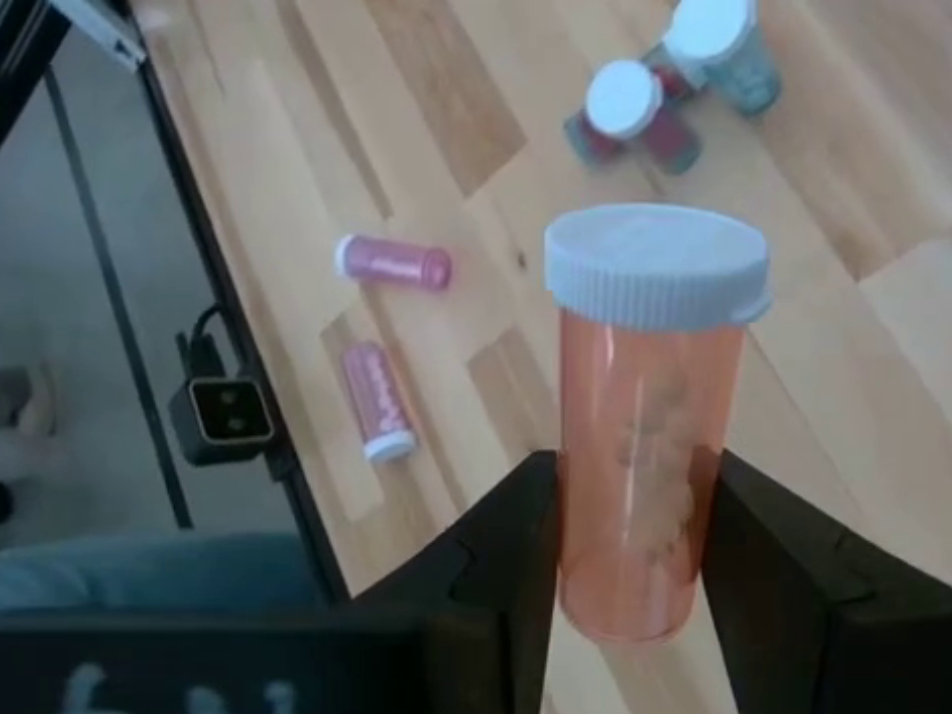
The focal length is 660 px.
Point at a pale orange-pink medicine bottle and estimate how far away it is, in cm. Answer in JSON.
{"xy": [654, 265], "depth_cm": 7.1}
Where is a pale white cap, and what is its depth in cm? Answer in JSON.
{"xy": [394, 444], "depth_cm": 34.4}
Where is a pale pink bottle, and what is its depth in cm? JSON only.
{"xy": [372, 259], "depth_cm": 35.2}
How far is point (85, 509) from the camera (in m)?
2.14
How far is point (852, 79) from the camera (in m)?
0.25
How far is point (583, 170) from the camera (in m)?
0.31
